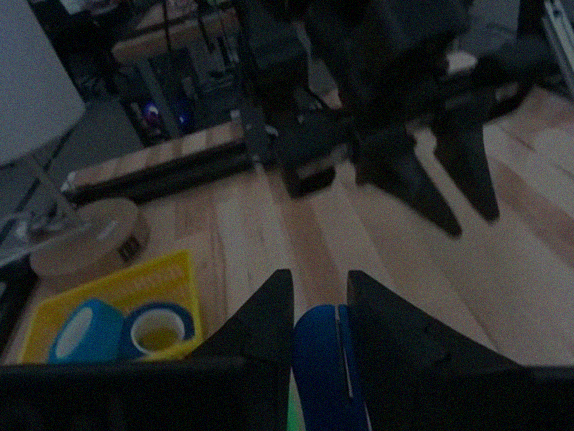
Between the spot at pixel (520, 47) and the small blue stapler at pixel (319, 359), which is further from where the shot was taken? The spot at pixel (520, 47).
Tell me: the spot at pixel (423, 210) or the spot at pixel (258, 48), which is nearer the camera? The spot at pixel (423, 210).
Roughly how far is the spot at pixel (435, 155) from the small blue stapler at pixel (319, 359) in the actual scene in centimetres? 23.2 cm.
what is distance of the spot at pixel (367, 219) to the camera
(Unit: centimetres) 42.1 cm.
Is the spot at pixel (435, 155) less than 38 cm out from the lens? Yes.
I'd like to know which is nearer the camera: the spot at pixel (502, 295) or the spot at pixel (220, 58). The spot at pixel (502, 295).
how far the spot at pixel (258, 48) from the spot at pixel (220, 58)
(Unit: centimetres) 280.8 cm.
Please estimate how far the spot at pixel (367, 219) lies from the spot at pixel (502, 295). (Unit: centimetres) 15.3 cm.
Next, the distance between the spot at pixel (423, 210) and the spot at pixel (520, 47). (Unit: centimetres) 12.0 cm.
